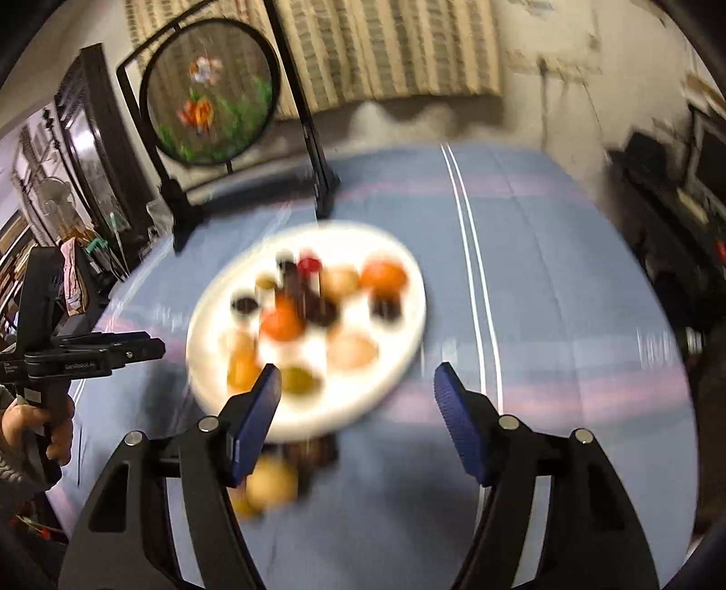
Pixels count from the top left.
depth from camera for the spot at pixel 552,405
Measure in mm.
167 millimeters from the camera.
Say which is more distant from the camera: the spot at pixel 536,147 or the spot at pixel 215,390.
The spot at pixel 536,147 is the more distant one.
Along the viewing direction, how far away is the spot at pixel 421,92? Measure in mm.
Close to 752 millimeters.
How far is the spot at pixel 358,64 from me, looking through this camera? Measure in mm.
About 724 millimeters from the camera.
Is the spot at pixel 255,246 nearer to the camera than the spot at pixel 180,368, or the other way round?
Looks like the spot at pixel 180,368.
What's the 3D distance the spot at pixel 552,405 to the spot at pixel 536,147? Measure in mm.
My estimate is 1051 millimeters.
